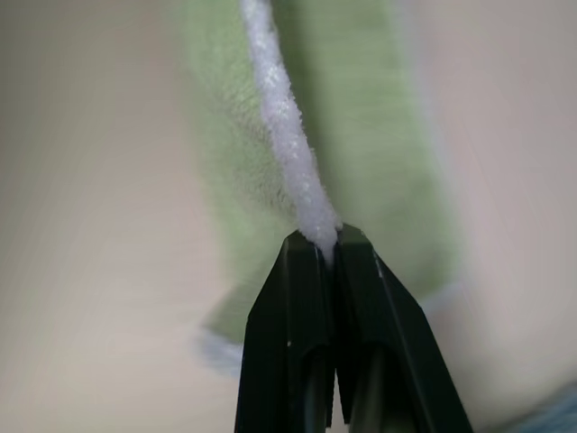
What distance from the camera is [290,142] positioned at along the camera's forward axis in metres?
0.09

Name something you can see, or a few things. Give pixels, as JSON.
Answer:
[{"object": "white edging", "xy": [287, 135]}]

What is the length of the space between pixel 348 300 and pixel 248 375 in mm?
22

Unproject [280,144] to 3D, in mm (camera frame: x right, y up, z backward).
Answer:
(-1, 18, -89)

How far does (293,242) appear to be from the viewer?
81 mm

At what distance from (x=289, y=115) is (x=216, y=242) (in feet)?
0.28

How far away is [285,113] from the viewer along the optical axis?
3.51 inches

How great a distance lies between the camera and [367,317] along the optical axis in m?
0.06

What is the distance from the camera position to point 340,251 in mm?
75

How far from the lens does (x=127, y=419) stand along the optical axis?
0.14 meters

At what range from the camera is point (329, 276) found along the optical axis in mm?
77

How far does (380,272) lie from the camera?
0.07 meters

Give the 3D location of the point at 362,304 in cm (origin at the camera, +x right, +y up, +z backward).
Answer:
(1.4, -1.6, -6.4)

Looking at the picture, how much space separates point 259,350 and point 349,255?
26mm

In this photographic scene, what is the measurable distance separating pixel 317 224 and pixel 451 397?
0.04 meters
